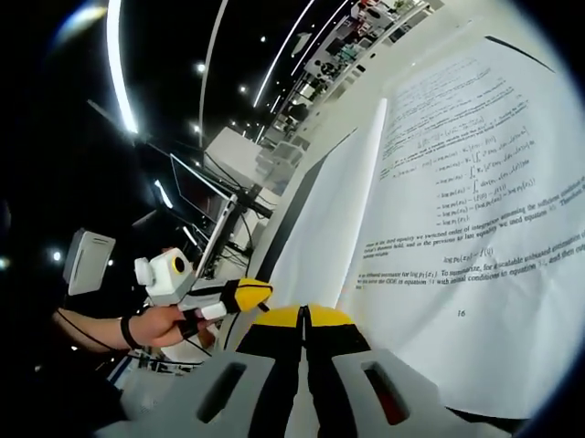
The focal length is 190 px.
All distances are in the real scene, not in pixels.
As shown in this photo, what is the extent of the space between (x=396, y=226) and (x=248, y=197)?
1.971 feet

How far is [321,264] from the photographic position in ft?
0.534

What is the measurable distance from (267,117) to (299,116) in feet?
3.113

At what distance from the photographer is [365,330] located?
0.266 ft

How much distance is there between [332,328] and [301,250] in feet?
0.483

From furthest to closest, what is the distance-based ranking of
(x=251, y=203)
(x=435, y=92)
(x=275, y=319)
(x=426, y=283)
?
(x=251, y=203), (x=435, y=92), (x=275, y=319), (x=426, y=283)

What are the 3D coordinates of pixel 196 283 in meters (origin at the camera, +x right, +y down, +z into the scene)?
(-0.163, 0.095, 0.266)

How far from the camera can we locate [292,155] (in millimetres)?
3199

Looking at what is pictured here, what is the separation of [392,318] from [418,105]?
18.3cm

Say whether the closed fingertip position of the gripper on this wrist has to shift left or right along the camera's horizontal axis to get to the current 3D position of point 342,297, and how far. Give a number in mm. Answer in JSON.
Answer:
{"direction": "right", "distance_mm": 23}

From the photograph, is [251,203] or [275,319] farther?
[251,203]

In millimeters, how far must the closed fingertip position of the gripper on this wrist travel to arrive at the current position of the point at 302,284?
49

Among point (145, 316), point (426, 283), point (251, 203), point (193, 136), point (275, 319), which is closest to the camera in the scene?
point (426, 283)

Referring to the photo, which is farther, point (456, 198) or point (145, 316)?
point (145, 316)

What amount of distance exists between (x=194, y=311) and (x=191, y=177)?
0.433 m

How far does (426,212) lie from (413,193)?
0.019 metres

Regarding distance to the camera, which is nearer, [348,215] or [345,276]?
[345,276]

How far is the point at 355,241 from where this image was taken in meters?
0.134

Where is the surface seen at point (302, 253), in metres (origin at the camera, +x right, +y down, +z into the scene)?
(0.003, 0.034, 0.219)

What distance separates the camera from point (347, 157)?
0.823 feet

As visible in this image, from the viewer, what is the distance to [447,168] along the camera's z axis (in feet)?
0.267

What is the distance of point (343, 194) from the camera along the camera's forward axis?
198mm

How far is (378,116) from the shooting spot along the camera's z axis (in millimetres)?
210

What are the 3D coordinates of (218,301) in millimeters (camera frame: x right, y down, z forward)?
(-108, 104, 225)

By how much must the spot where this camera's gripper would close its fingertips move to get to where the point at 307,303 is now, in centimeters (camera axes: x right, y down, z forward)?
(0.2, 0.2, 2.0)

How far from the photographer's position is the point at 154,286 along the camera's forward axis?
0.196m

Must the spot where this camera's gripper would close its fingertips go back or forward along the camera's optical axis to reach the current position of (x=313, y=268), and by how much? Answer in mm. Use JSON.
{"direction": "forward", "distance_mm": 44}
